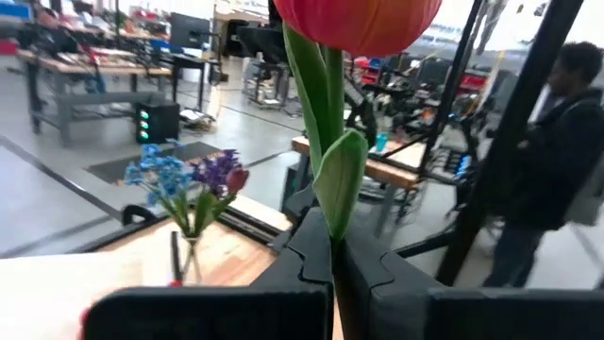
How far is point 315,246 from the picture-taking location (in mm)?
77

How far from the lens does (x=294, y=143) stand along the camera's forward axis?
6.284 ft

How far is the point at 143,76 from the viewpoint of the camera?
3715 millimetres

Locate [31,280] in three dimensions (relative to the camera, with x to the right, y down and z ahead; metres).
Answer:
(-0.395, 0.157, 0.438)

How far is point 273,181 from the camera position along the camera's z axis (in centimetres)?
338.2

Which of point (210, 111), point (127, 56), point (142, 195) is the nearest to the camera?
point (142, 195)

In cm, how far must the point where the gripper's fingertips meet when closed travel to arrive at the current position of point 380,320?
5.5

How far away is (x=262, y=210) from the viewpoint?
1029mm

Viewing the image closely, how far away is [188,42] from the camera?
4.207 m

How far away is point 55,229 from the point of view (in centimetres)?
205.4

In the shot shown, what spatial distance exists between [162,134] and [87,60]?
1038mm

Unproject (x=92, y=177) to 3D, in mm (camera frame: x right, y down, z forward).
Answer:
(-1888, 40, 2693)

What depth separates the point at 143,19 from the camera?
4.361m

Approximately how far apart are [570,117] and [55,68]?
398.3 centimetres

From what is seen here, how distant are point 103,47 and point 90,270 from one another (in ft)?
13.507

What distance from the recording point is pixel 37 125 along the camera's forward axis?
11.046ft

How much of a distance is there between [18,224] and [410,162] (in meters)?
2.590

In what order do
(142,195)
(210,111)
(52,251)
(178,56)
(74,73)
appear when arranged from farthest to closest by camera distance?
1. (210,111)
2. (178,56)
3. (74,73)
4. (142,195)
5. (52,251)

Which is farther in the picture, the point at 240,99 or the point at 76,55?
the point at 240,99

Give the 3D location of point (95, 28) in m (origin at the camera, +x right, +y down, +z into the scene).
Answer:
(-2.597, -1.791, 3.763)

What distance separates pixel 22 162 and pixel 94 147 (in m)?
0.623

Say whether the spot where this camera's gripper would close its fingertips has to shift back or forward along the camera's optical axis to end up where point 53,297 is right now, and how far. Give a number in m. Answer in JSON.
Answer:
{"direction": "forward", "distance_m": 0.312}

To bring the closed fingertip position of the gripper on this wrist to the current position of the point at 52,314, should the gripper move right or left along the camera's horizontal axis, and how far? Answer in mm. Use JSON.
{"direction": "left", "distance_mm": 341}

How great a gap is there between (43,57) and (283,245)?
3.578 meters

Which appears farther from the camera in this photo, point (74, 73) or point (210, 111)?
point (210, 111)

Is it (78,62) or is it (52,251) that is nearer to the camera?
(52,251)

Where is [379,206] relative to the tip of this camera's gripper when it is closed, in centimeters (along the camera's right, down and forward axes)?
(67.2, 28.5, 265.2)
